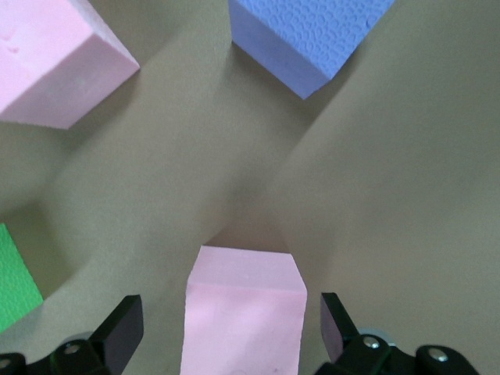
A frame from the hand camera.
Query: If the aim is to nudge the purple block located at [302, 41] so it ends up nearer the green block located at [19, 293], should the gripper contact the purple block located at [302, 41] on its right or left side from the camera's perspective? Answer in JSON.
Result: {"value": "right"}
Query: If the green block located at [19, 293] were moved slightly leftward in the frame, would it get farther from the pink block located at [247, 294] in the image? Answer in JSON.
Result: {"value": "yes"}
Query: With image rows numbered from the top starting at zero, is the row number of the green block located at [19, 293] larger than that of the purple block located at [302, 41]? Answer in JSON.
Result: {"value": "yes"}
